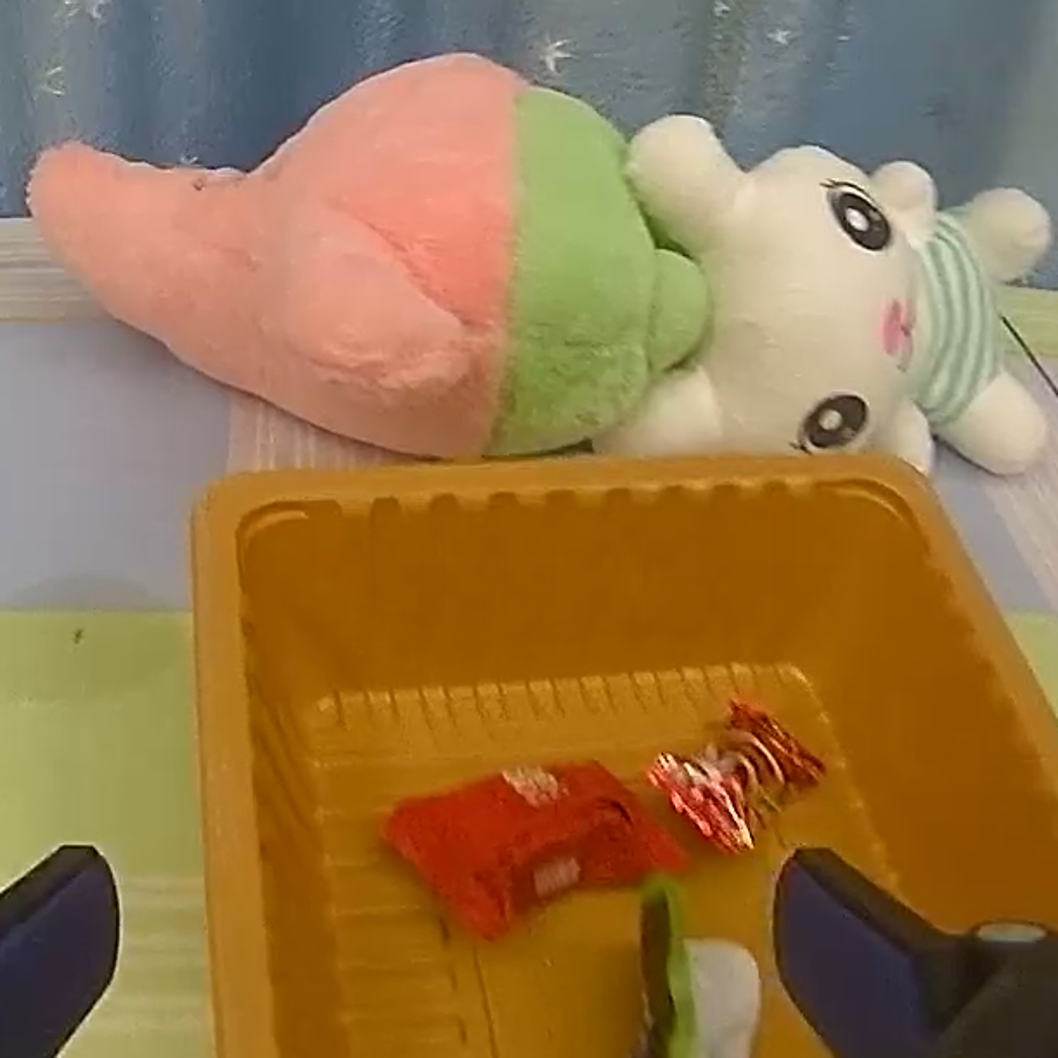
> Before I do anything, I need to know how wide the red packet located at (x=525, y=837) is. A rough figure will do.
3 centimeters
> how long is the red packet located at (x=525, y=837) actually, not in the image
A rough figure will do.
6 centimeters
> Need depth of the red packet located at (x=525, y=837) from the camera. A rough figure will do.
32 centimeters
